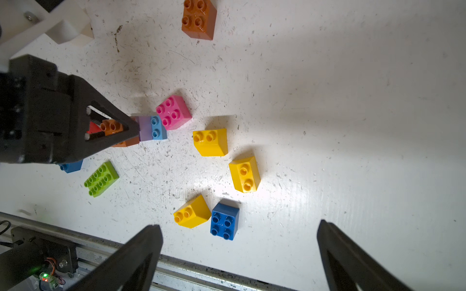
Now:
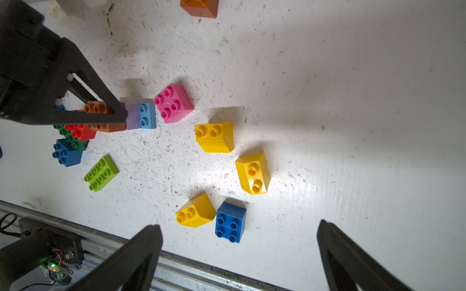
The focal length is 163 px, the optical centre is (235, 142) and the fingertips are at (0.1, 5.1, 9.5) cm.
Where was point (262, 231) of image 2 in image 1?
[254, 229]
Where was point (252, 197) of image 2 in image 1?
[244, 197]
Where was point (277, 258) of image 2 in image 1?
[268, 255]
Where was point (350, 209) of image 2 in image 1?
[331, 205]
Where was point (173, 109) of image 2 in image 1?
[173, 118]
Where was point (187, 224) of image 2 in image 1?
[184, 224]
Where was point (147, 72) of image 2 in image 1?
[150, 84]
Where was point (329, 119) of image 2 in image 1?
[310, 125]
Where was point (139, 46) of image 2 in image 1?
[144, 62]
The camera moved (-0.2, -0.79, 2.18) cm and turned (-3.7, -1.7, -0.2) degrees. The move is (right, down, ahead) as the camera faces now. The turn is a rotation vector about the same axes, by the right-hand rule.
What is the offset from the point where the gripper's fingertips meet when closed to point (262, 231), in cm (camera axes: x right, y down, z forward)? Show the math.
Same point in image 1: (254, 229)
Lens distortion: small
Corrected for the turn = (254, 229) rotated by (3.7, 1.7, 0.2) degrees = (258, 216)
Disparity in y = 216 - 231 = -15 px
Pixels from centre = 216 - 142 = 74 px
Depth = (focal length · move down - pixels from centre · move ahead) / disparity = (163 · (-0.79) - 74 · 2.18) / (-15) = (-128.77 - 161.32) / (-15) = -290.09 / (-15) = 19.3 cm
Right of the camera ≈ 3.2 cm
Down from the camera ≈ 9.8 cm
Offset = (right, down, depth) - fingertips = (3.2, 9.8, 19.3) - (0.1, 5.1, 9.5) = (3.1, 4.7, 9.8) cm
Between the fingers? no
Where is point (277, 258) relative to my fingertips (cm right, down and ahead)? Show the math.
Same point in image 1: (268, 255)
Lens distortion: small
Corrected for the turn = (268, 255) rotated by (3.7, 1.7, 0.2) degrees = (271, 241)
Disparity in y = 241 - 258 = -17 px
Pixels from centre = 241 - 142 = 99 px
Depth = (focal length · move down - pixels from centre · move ahead) / disparity = (163 · (-0.79) - 99 · 2.18) / (-17) = (-128.77 - 215.82) / (-17) = -344.59 / (-17) = 20.3 cm
Right of the camera ≈ 5.2 cm
Down from the camera ≈ 13.4 cm
Offset = (right, down, depth) - fingertips = (5.2, 13.4, 20.3) - (0.1, 5.1, 9.5) = (5.1, 8.3, 10.8) cm
Between the fingers? no
